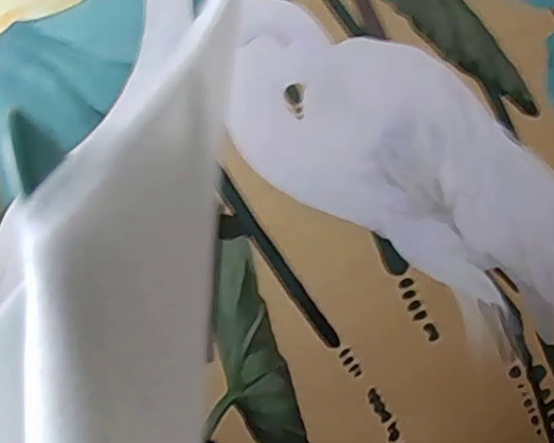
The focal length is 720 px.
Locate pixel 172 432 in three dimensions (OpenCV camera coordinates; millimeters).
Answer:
(-13, 25, 83)

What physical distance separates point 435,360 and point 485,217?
15.5 cm

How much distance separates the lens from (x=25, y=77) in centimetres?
65.3

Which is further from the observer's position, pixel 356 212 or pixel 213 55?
pixel 356 212

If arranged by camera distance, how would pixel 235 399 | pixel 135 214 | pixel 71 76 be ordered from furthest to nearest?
pixel 235 399, pixel 71 76, pixel 135 214

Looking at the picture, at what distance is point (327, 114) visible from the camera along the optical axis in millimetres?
677

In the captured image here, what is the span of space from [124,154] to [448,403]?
69.5 centimetres

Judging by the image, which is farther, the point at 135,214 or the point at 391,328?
the point at 391,328

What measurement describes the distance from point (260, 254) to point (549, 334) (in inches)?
12.57

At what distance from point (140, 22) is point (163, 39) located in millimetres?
29

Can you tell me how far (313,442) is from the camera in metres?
0.710

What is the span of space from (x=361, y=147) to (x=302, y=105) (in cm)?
7.0

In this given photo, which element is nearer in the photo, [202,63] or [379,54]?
[202,63]

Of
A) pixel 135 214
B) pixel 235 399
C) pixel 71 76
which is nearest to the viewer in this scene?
pixel 135 214

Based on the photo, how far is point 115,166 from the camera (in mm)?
77

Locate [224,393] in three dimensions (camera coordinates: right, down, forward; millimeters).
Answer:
(-54, 170, 699)

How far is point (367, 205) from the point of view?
68.8 centimetres

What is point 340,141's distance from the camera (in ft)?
2.233

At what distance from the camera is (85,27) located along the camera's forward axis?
653 millimetres

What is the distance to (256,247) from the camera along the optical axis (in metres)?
0.685

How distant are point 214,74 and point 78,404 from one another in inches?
1.71

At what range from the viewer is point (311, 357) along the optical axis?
0.701m

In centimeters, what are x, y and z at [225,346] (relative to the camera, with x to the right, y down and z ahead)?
(-5.2, 12.1, 69.4)
